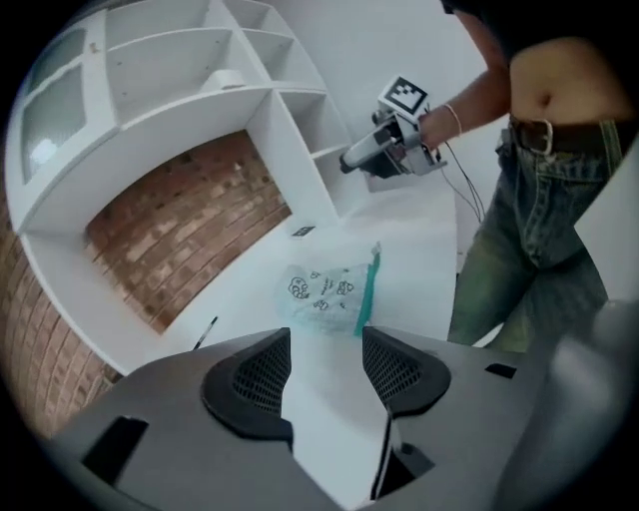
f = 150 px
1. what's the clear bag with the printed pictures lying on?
the white tabletop
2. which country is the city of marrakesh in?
morocco
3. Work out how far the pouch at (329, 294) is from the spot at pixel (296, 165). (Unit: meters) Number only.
0.449
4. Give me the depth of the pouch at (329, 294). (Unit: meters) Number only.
0.248
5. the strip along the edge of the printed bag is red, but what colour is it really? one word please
teal
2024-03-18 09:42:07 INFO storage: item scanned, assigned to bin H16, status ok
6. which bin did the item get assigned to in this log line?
bin H16
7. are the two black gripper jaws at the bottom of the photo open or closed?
they're open, with a gap between them.
